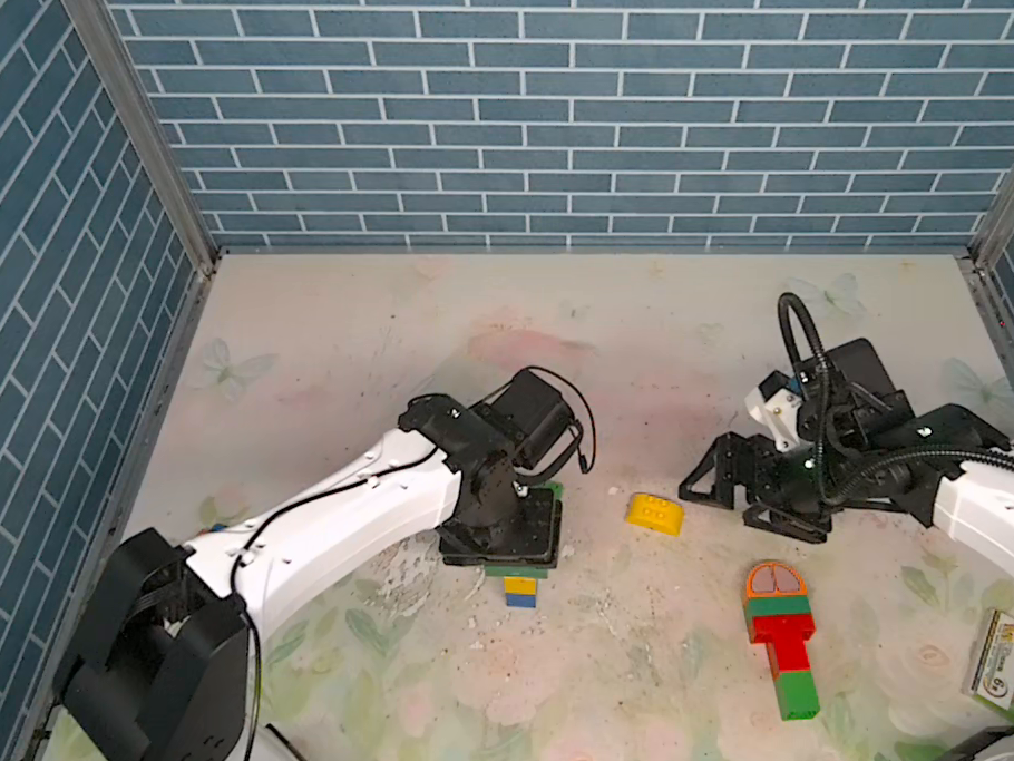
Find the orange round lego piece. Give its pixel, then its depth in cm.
(767, 578), 88.3 cm
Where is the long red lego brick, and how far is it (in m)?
(768, 627), 0.868 m
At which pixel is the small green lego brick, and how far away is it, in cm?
(798, 691), 83.0 cm
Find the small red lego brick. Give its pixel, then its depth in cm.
(789, 646), 84.9 cm
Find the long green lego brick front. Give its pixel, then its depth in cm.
(769, 606), 87.7 cm
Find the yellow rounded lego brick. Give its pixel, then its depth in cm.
(660, 515), 94.6 cm
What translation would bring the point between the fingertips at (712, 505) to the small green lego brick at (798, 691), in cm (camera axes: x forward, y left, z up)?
2.1, -9.1, -19.3
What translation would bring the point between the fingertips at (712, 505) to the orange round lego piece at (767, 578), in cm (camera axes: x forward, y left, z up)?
7.4, -7.2, -9.6
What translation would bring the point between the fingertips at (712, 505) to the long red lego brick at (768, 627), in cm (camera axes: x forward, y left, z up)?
5.9, -7.0, -14.3
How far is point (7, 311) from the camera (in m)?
0.832
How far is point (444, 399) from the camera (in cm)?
62.7
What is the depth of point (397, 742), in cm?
81.3
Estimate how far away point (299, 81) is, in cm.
104.8
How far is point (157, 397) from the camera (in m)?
1.123
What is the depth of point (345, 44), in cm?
100.6
